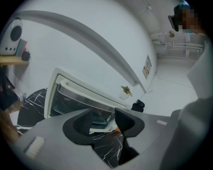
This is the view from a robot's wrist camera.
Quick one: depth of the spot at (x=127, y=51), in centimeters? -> 65.8 cm
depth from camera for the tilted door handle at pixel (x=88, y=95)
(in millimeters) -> 127 mm
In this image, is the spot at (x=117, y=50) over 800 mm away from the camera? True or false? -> False
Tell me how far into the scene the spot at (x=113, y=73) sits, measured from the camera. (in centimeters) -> 82.7 cm
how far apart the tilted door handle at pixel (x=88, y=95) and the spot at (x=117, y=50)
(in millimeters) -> 700 mm
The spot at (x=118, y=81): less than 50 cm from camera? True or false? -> False
